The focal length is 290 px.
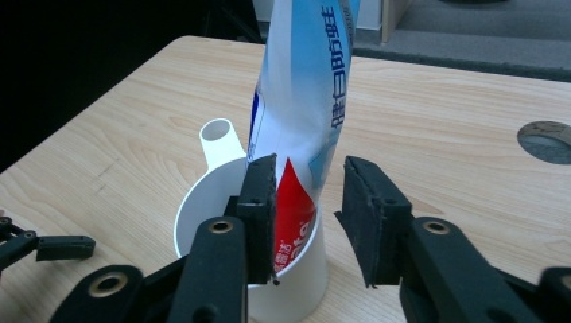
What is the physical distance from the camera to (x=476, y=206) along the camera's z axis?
8.77 inches

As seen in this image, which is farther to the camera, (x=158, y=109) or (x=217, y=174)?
(x=158, y=109)

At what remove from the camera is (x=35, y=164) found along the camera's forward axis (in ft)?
1.222

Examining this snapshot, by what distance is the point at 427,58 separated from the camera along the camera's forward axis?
4.129ft

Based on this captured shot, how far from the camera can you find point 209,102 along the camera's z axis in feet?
1.248

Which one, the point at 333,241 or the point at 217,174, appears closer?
the point at 217,174

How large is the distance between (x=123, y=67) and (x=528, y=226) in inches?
57.29

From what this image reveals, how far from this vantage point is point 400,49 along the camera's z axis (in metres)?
1.345

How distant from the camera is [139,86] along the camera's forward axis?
0.447 meters

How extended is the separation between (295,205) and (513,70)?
1368 mm

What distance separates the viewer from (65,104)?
1.133m

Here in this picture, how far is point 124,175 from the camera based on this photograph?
326mm

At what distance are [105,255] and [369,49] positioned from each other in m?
1.407

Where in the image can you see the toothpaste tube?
[303,88]

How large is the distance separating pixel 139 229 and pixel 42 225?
11.9 centimetres

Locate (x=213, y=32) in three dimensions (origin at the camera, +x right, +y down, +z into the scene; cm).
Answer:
(-35.3, -63.4, 144.1)

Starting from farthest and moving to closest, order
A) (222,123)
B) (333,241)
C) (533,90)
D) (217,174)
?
(533,90) > (333,241) > (222,123) > (217,174)

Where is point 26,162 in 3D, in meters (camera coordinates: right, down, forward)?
(-0.339, 0.001, 0.381)
